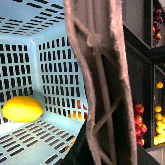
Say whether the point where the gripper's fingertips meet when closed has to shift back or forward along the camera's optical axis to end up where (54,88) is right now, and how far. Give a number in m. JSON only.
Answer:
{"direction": "forward", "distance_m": 0.211}

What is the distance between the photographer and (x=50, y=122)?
0.32 meters

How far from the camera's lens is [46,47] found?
0.999ft

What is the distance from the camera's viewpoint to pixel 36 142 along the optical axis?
256mm

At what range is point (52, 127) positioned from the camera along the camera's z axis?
305 mm

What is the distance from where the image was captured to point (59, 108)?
31.9 centimetres

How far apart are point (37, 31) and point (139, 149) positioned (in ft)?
0.92

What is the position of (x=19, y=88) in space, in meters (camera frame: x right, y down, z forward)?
(-0.141, 0.013, 0.311)

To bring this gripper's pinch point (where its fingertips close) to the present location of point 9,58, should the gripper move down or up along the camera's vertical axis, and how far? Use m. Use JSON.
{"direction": "up", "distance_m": 0.073}

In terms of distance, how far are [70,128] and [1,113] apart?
0.484ft

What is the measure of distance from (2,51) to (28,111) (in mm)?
134

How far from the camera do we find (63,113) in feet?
1.02

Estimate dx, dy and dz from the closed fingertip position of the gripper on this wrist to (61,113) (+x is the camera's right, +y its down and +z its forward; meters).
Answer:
(-0.059, 0.048, 0.212)

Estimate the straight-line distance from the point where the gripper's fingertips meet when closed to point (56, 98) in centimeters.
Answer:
22.6

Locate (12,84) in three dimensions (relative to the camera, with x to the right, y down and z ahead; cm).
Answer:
(-15.2, 0.5, 29.9)

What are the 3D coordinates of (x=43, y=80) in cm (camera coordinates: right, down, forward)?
(-9.4, -0.4, 33.2)

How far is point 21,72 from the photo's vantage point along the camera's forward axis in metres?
0.31

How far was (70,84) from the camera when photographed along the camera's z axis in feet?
0.92

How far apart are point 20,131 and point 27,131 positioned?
0.048 ft

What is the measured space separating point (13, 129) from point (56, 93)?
12.5cm

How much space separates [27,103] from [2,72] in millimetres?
83

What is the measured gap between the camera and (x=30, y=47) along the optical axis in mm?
322
